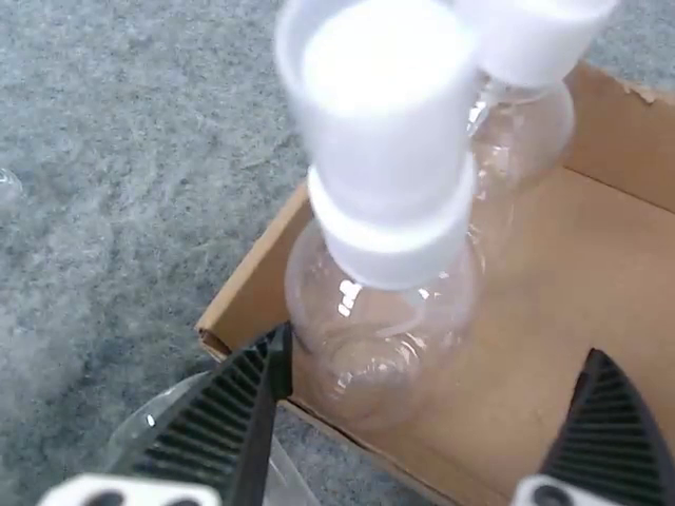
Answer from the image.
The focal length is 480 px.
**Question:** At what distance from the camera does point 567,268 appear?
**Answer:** Looks like 20.2 centimetres.

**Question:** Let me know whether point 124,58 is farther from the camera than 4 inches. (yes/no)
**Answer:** yes

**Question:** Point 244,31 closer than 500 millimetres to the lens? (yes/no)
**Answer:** yes

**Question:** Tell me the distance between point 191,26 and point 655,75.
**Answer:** Close to 27.2 centimetres.

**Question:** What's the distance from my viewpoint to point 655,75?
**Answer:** Estimated at 27.7 centimetres.

